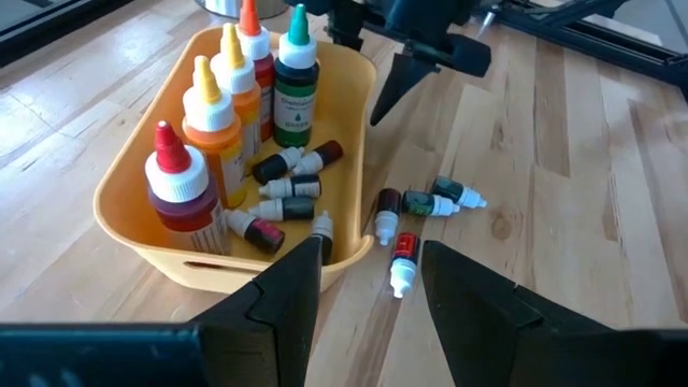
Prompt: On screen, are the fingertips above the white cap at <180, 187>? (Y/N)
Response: N

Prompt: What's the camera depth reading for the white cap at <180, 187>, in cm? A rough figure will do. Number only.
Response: 17

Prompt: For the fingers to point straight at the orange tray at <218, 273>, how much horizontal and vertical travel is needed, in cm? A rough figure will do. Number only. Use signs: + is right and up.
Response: [-8, -5]

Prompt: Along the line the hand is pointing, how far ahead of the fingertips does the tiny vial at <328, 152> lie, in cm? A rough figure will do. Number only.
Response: 20

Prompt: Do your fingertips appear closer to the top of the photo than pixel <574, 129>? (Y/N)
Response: N

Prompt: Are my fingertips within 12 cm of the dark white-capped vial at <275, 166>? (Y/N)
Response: N

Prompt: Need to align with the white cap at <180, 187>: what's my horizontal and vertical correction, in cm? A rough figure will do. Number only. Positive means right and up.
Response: [-9, 0]

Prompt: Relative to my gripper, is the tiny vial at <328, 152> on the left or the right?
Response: left

